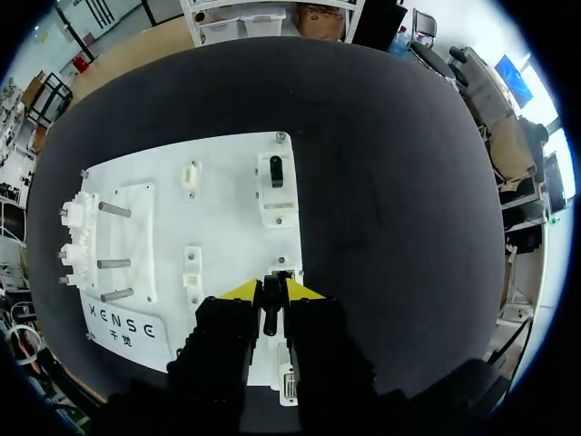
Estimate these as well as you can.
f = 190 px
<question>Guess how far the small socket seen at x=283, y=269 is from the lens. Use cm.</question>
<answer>The depth is 14.0cm.</answer>
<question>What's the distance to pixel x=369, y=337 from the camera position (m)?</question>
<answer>It's 0.153m away.</answer>
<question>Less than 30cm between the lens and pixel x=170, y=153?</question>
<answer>Yes.</answer>
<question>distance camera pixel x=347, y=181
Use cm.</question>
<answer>The camera is 18.1cm from pixel x=347, y=181.</answer>
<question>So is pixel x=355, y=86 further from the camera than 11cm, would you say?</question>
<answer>Yes.</answer>
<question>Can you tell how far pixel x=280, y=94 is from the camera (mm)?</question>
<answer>About 197mm from the camera.</answer>
